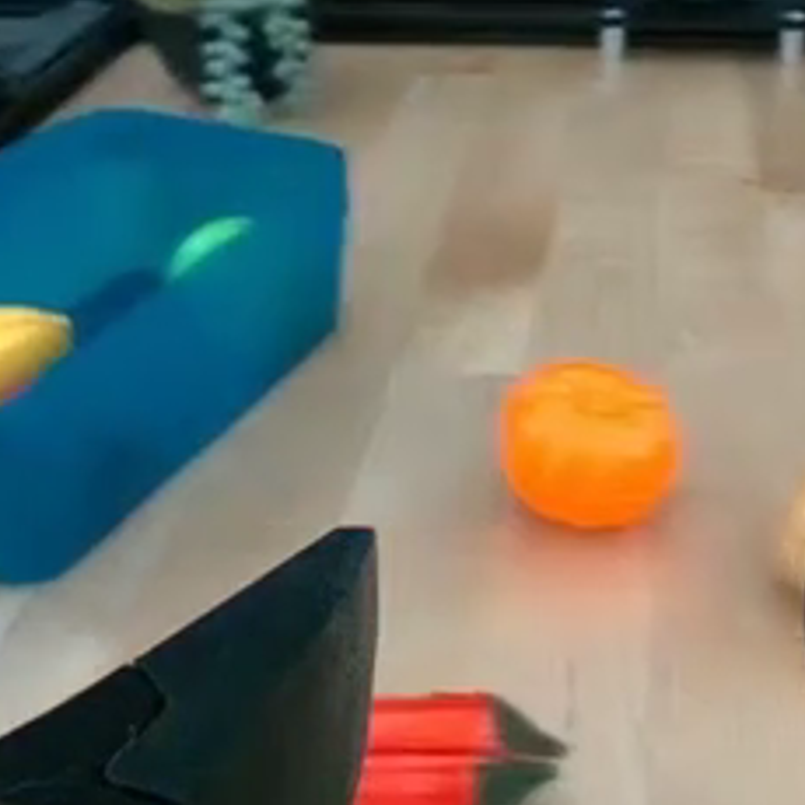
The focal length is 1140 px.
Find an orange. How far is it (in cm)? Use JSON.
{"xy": [589, 446], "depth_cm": 31.4}
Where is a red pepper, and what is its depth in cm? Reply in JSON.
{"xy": [435, 768], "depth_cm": 23.7}
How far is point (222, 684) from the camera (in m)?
0.072
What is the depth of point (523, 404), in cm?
32.8
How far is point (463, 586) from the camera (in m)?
0.318
